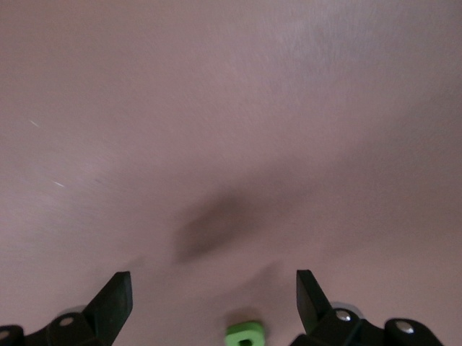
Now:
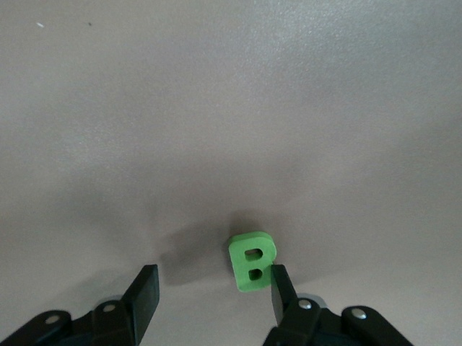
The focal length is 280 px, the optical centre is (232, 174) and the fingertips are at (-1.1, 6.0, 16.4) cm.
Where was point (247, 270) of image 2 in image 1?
out of view
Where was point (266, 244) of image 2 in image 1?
[256, 335]
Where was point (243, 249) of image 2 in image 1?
[237, 339]
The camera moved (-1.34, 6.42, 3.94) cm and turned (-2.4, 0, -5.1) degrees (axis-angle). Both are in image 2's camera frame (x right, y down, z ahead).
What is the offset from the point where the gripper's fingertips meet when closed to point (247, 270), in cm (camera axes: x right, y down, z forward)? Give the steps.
Match in image 1: out of view, so can't triangulate
Depth: about 15.3 cm
Right of the camera = (x - centre x) * depth / focal length = (247 - 232) * 15.3 / 280 = 0.8 cm
Down from the camera = (y - centre y) * depth / focal length = (270 - 174) * 15.3 / 280 = 5.2 cm
From the fingertips = (right, down, depth) - fingertips = (0.8, 5.2, 15.3) - (-1.1, 6.0, 16.4) = (1.9, -0.8, -1.1) cm
Between the fingers? yes
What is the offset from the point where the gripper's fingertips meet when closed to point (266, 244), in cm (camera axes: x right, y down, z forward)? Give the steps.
Match in image 1: (256, 335)
Lens distortion: small
Corrected for the turn = (256, 335) rotated by (2.4, 0, 5.1) degrees = (242, 321)
Shift in y = 321 - 244 = 77 px
Pixels from centre = 321 - 174 = 147 px
Depth = (focal length * move down - pixels from centre * move ahead) / shift = (280 * 6.42 - 147 * 3.94) / 77 = (1797.6 - 579.18) / 77 = 1218.42 / 77 = 15.8 cm
Right of the camera = (x - centre x) * depth / focal length = (266 - 232) * 15.8 / 280 = 1.9 cm
Down from the camera = (y - centre y) * depth / focal length = (244 - 174) * 15.8 / 280 = 4.0 cm
From the fingertips = (right, down, depth) - fingertips = (1.9, 4.0, 15.8) - (-1.1, 6.0, 16.4) = (3.0, -2.0, -0.6) cm
Between the fingers? no
